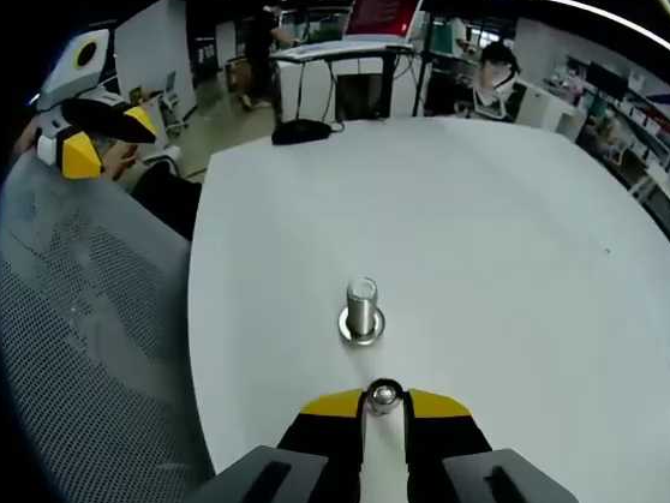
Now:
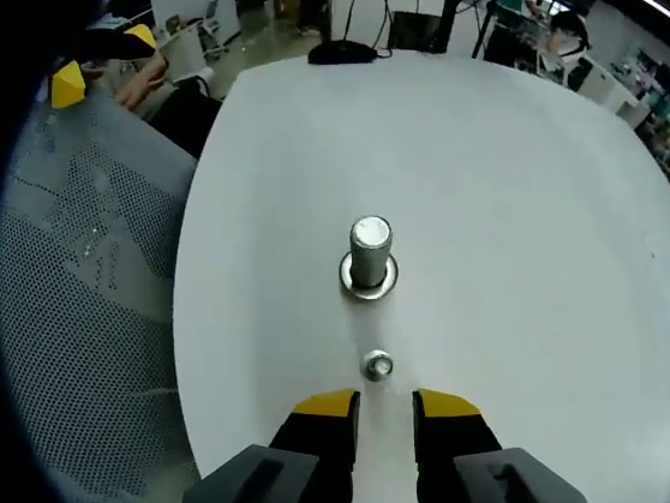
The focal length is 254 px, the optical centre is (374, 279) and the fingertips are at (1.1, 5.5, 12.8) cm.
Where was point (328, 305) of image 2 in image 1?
[329, 353]
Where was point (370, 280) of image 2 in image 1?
[363, 329]
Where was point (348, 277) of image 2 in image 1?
[345, 328]
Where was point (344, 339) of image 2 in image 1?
[348, 380]
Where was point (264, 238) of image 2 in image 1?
[266, 304]
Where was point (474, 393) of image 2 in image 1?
[469, 398]
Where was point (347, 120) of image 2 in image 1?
[318, 196]
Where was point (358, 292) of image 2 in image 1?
[355, 339]
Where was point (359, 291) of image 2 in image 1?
[356, 338]
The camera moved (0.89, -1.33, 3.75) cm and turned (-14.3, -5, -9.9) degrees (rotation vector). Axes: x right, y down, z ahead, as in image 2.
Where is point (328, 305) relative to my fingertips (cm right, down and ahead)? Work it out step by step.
Same point in image 1: (329, 353)
Lens distortion: too large to triangulate
Estimated depth ≈ 17.1 cm
Right of the camera = (x - centre x) · depth / focal length = (328 - 374) · 17.1 / 254 = -3.1 cm
Down from the camera = (y - centre y) · depth / focal length = (305 - 279) · 17.1 / 254 = 1.8 cm
Offset = (right, down, depth) - fingertips = (-3.1, 1.8, 17.1) - (1.1, 5.5, 12.8) = (-4.2, -3.7, 4.3) cm
Is that point where the fingertips would close? no
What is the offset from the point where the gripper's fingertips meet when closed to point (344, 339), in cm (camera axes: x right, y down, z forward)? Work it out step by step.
Same point in image 1: (348, 380)
Lens distortion: too large to triangulate
Estimated depth ≈ 16.4 cm
Right of the camera = (x - centre x) · depth / focal length = (344 - 374) · 16.4 / 254 = -1.9 cm
Down from the camera = (y - centre y) · depth / focal length = (339 - 279) · 16.4 / 254 = 3.9 cm
Offset = (right, down, depth) - fingertips = (-1.9, 3.9, 16.4) - (1.1, 5.5, 12.8) = (-3.0, -1.6, 3.6) cm
Is that point where the fingertips would close? no
